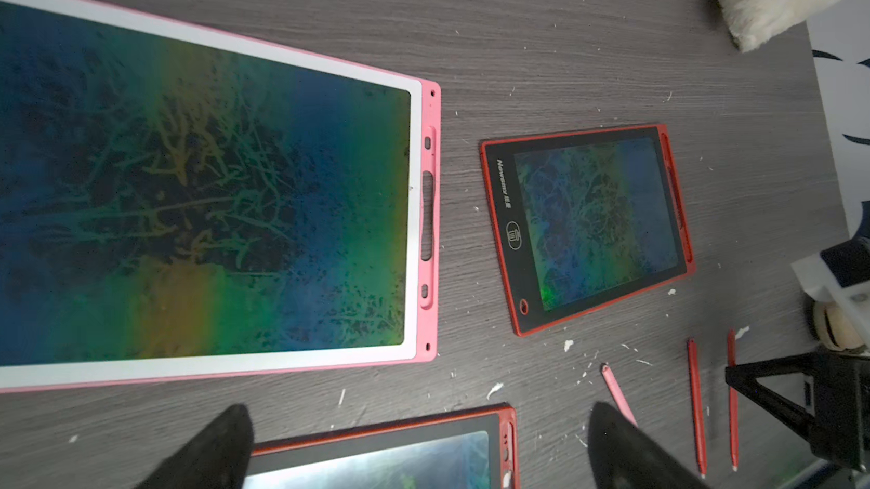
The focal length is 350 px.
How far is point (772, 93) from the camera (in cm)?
44.0
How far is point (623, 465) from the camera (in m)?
0.080
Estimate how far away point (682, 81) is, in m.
0.376
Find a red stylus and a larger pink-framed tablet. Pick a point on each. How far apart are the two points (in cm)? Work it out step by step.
Red stylus: pixel (692, 348), depth ≈ 33.2 cm
Larger pink-framed tablet: pixel (169, 216), depth ≈ 19.3 cm
Gap in the image plane ≈ 41.9 cm
Depth gap = 33.2 - 19.3 = 13.9 cm
Total distance = sqrt(gap in the image plane^2 + depth gap^2) = sqrt(41.9^2 + 13.9^2) = 44.1 cm
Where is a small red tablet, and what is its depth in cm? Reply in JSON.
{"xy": [585, 203], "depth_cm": 30.4}
